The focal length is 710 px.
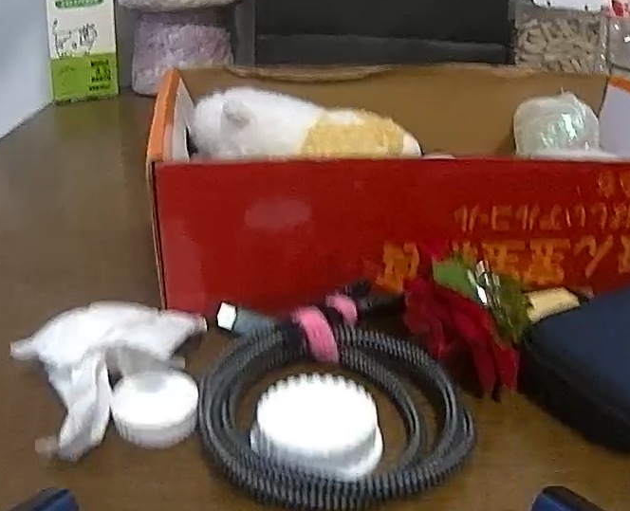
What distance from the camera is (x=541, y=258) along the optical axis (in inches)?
11.64

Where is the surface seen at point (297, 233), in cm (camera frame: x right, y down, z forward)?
(-0.7, -0.8, 27.3)

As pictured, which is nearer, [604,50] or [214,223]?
[214,223]

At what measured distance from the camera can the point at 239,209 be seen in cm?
26.5

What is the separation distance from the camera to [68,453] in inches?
8.26

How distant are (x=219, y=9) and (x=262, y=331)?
53.2cm

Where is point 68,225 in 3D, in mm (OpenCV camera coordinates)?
(-145, -20, 401)

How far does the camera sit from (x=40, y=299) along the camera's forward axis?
319 millimetres

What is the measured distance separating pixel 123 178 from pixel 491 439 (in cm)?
33.7

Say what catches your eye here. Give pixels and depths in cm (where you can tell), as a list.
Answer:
- plush toy (304, 124): 36.4 cm
- red box (484, 224): 28.4 cm
- coiled cable (452, 428)

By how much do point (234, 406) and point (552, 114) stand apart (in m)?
0.322

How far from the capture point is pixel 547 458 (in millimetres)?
220

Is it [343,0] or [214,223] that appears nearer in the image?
[214,223]

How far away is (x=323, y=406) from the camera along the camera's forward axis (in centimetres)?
21.9

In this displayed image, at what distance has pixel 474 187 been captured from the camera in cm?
27.5

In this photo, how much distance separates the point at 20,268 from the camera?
1.137 ft

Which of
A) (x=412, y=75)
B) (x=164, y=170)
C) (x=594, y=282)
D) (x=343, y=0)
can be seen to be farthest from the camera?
(x=343, y=0)

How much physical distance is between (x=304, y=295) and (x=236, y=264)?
31 mm
